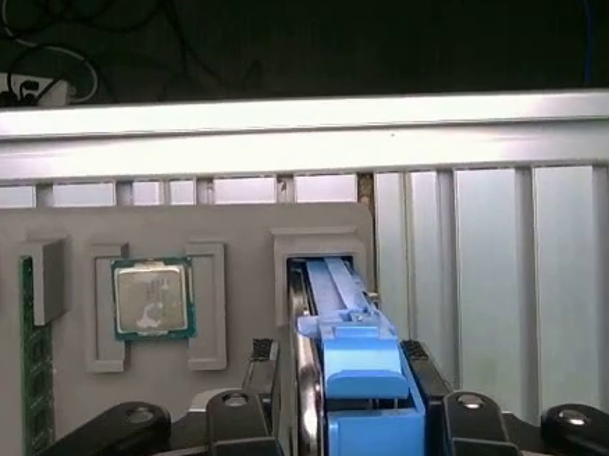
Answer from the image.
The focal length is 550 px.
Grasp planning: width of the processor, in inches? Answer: approx. 1.5 inches
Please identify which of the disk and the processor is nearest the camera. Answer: the disk
